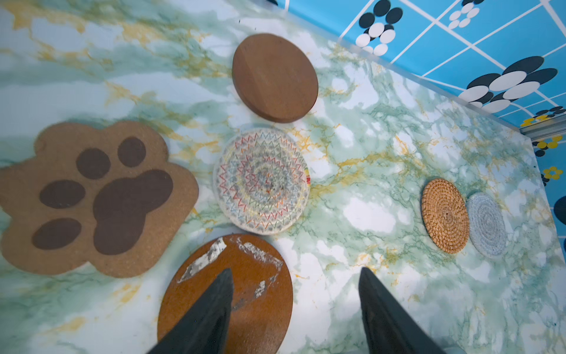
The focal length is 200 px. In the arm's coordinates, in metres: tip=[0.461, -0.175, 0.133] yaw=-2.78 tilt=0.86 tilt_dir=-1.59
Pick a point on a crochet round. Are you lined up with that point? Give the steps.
Crochet round: pixel (261, 180)
Where the gripper would land if it went straight down: (250, 257)
Gap right in the picture ≈ 0.008 m
Gap up in the picture ≈ 0.069 m
Picture right, in the arm's axes = (cos(yaw), sin(yaw)) = (cos(-2.78), sin(-2.78)) = (-0.935, -0.354)
Picture up, in the arm's axes = (-sin(yaw), cos(yaw)) = (0.354, -0.935)
Move = gap right × picture right + gap up × picture up = 0.008 × (-0.935, -0.354) + 0.069 × (0.354, -0.935) = (0.017, -0.067) m
Target = tip + move = (0.461, -0.175) + (0.017, -0.067) = (0.478, -0.242) m
Length of the move = √(0.017² + (-0.067)²) = 0.069 m
Lined up (within 0.02 m)? 0.069 ≥ 0.02, so no
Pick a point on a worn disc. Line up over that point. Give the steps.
Worn disc: pixel (263, 316)
Where the gripper would land if it went straight down: (250, 257)
Gap right in the picture ≈ 0.014 m
Gap up in the picture ≈ -0.047 m
Picture right, in the arm's axes = (cos(yaw), sin(yaw)) = (cos(-2.78), sin(-2.78)) = (-0.935, -0.354)
Picture up, in the arm's axes = (-sin(yaw), cos(yaw)) = (0.354, -0.935)
Move = gap right × picture right + gap up × picture up = 0.014 × (-0.935, -0.354) + (-0.047) × (0.354, -0.935) = (-0.030, 0.039) m
Target = tip + move = (0.461, -0.175) + (-0.030, 0.039) = (0.431, -0.136) m
Length of the move = √((-0.030)² + 0.039²) = 0.049 m
Lined up already (within 0.02 m)? 0.049 ≥ 0.02, so no
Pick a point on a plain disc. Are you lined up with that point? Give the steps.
Plain disc: pixel (274, 78)
Where the gripper would land if it went straight down: (250, 257)
Gap right in the picture ≈ 0.017 m
Gap up in the picture ≈ 0.185 m
Picture right, in the arm's axes = (cos(yaw), sin(yaw)) = (cos(-2.78), sin(-2.78)) = (-0.935, -0.354)
Picture up, in the arm's axes = (-sin(yaw), cos(yaw)) = (0.354, -0.935)
Move = gap right × picture right + gap up × picture up = 0.017 × (-0.935, -0.354) + 0.185 × (0.354, -0.935) = (0.050, -0.179) m
Target = tip + move = (0.461, -0.175) + (0.050, -0.179) = (0.511, -0.354) m
Length of the move = √(0.050² + (-0.179)²) = 0.186 m
Lined up (within 0.02 m)? 0.186 ≥ 0.02, so no
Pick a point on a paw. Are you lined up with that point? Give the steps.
Paw: pixel (92, 199)
Where the gripper would land if it went straight down: (250, 257)
Gap right in the picture ≈ -0.124 m
Gap up in the picture ≈ 0.044 m
Picture right, in the arm's axes = (cos(yaw), sin(yaw)) = (cos(-2.78), sin(-2.78)) = (-0.935, -0.354)
Picture up, in the arm's axes = (-sin(yaw), cos(yaw)) = (0.354, -0.935)
Move = gap right × picture right + gap up × picture up = -0.124 × (-0.935, -0.354) + 0.044 × (0.354, -0.935) = (0.132, 0.003) m
Target = tip + move = (0.461, -0.175) + (0.132, 0.003) = (0.593, -0.172) m
Length of the move = √(0.132² + 0.003²) = 0.132 m
Lined up (within 0.02 m)? 0.132 ≥ 0.02, so no
